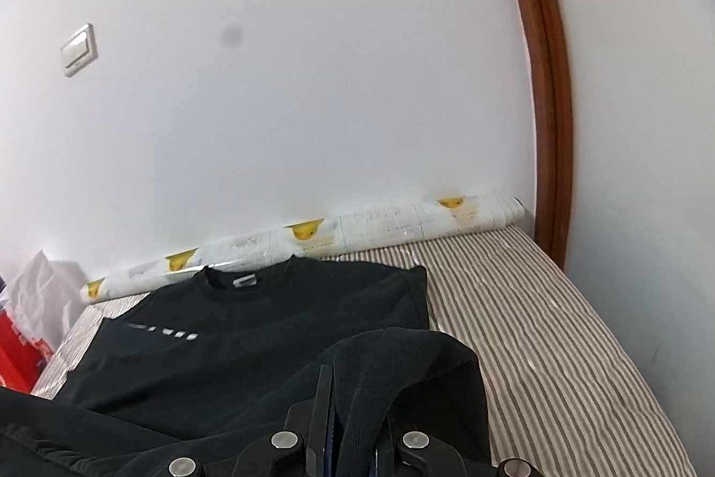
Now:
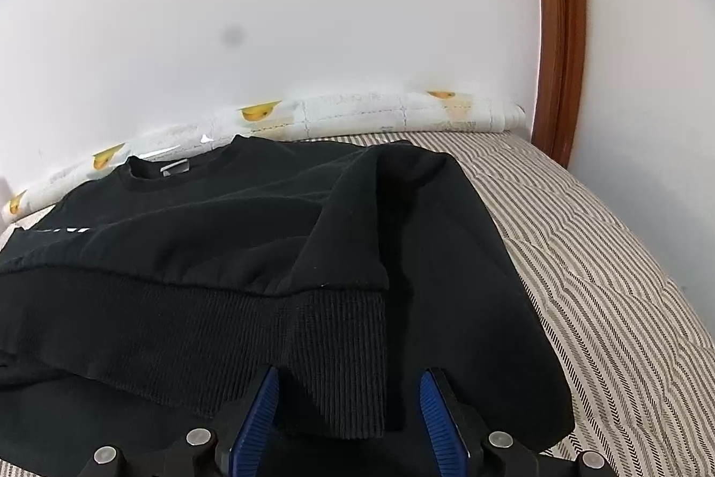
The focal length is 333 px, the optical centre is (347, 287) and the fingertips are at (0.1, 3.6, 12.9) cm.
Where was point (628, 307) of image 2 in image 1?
[572, 388]
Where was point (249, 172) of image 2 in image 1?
[306, 292]
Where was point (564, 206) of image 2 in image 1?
[541, 305]
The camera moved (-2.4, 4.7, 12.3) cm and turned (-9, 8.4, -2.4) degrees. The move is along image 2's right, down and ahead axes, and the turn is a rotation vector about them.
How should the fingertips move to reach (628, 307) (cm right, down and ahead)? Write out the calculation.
In image 1: (572, 388)
Lens distortion: too large to triangulate
Depth by eye ≈ 16.8 cm
Right of the camera ≈ 19.4 cm
Down from the camera ≈ 1.3 cm
Offset = (right, down, depth) - fingertips = (19.4, 1.3, 16.8) - (0.1, 3.6, 12.9) = (19.3, -2.3, 3.9) cm
Would the fingertips close on that exact spot? no
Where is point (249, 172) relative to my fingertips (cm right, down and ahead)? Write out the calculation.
In image 1: (306, 292)
Lens distortion: too large to triangulate
Depth by eye ≈ 29.8 cm
Right of the camera ≈ -9.5 cm
Down from the camera ≈ -11.1 cm
Offset = (right, down, depth) - fingertips = (-9.5, -11.1, 29.8) - (0.1, 3.6, 12.9) = (-9.6, -14.7, 16.9) cm
Would the fingertips close on that exact spot? no
